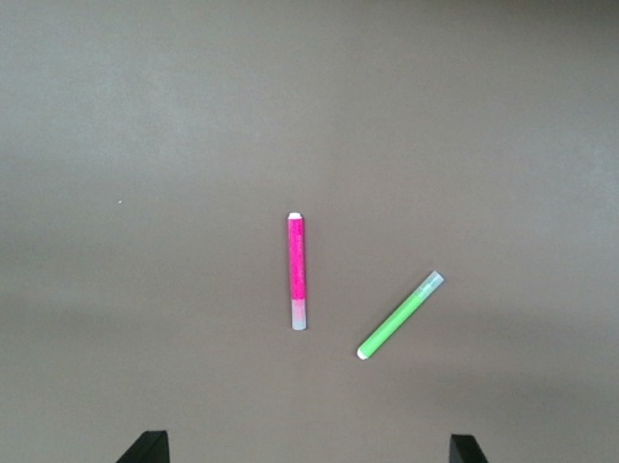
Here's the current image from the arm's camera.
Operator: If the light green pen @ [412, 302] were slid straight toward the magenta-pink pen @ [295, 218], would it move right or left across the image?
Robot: Left
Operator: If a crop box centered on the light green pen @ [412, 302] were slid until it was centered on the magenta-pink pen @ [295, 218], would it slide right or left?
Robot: Left
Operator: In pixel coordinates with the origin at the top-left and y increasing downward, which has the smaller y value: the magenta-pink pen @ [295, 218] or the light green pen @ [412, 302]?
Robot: The magenta-pink pen
